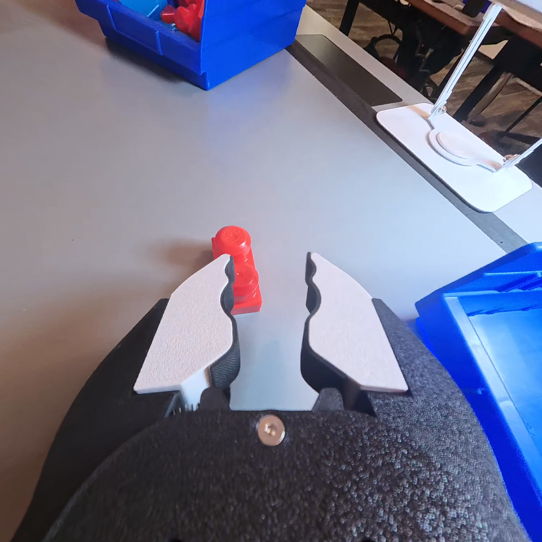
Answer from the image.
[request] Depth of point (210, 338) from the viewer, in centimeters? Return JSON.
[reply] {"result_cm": 7.6}
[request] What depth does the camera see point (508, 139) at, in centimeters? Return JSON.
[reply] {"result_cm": 199.4}
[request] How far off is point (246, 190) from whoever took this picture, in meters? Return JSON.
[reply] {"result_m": 0.245}
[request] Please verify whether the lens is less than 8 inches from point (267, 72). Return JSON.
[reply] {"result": false}
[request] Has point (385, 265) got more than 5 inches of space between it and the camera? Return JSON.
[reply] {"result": true}
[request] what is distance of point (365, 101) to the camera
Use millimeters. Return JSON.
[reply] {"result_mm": 387}
